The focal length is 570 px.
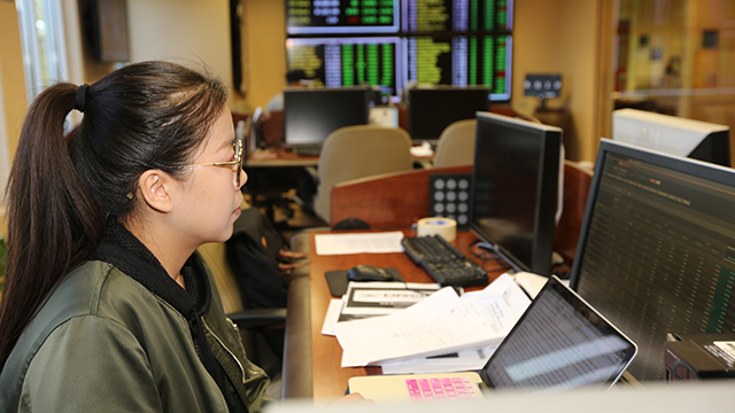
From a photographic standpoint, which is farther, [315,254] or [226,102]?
[315,254]

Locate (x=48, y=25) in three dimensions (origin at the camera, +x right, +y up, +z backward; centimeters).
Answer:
(-169, 96, -304)

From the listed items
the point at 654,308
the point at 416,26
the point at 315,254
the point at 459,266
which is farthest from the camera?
the point at 416,26

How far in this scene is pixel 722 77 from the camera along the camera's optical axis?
4.29 meters

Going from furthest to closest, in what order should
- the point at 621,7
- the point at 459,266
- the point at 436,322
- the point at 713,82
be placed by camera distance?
the point at 621,7, the point at 713,82, the point at 459,266, the point at 436,322

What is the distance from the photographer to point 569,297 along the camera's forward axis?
88cm

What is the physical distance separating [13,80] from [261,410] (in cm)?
174

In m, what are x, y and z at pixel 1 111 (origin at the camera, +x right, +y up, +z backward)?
(-1.30, 0.34, -2.04)

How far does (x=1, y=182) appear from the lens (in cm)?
192

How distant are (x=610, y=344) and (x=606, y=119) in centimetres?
598

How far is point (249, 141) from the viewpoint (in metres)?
4.22

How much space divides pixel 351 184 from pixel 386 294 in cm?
78

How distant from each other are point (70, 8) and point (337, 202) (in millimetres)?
2101

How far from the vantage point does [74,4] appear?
3148mm

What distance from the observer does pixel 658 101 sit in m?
5.23

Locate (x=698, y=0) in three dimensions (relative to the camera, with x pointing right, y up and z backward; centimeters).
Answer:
(265, 165, -459)

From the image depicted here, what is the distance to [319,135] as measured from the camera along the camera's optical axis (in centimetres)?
448

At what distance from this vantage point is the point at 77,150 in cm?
87

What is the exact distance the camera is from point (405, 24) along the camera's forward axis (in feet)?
22.8

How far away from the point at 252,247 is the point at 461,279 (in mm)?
648

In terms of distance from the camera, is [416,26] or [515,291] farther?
[416,26]

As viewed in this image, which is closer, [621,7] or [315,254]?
[315,254]

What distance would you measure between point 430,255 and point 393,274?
0.17 meters
